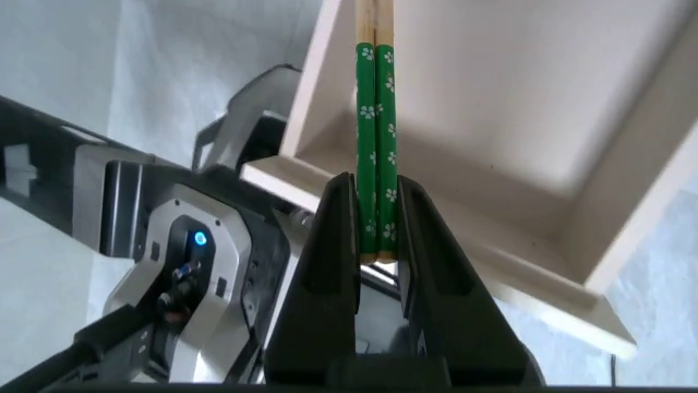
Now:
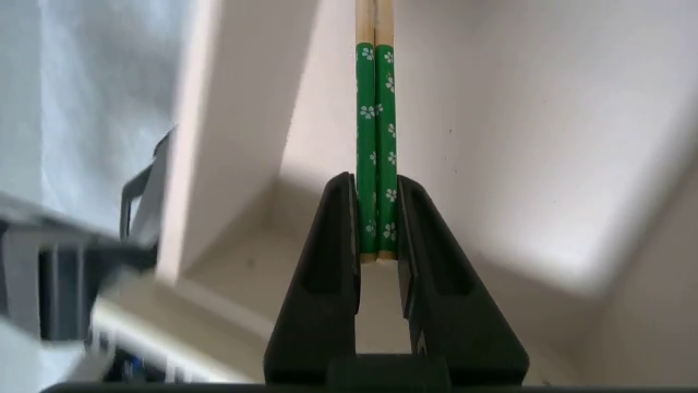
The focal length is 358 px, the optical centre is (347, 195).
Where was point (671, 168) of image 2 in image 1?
[623, 101]
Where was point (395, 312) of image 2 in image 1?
hidden
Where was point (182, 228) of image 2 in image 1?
[303, 122]
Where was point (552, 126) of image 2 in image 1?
[547, 73]
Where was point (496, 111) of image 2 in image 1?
[510, 63]
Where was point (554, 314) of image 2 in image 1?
[543, 211]
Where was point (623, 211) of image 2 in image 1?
[592, 133]
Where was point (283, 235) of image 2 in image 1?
[347, 154]
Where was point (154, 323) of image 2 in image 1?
[284, 179]
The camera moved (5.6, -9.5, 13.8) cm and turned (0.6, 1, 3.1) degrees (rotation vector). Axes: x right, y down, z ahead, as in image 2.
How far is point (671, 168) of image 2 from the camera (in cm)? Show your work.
Match in image 1: (623, 101)
Lens distortion: small
Without the rotation = (623, 101) rotated by (-0.6, -1, -3.1) degrees = (607, 92)
Shift in y = 92 - 168 = -76 px
Pixels from centre = 92 - 195 = -103 px
Depth = (focal length * move down - pixels from centre * move ahead) / shift = (358 * (-9.5) - (-103) * 13.8) / (-76) = (-3401 - (-1421.4)) / (-76) = -1979.6 / (-76) = 26.0 cm
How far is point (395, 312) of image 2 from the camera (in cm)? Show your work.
Match in image 1: hidden, so can't triangulate
Estimated depth ~ 30.8 cm
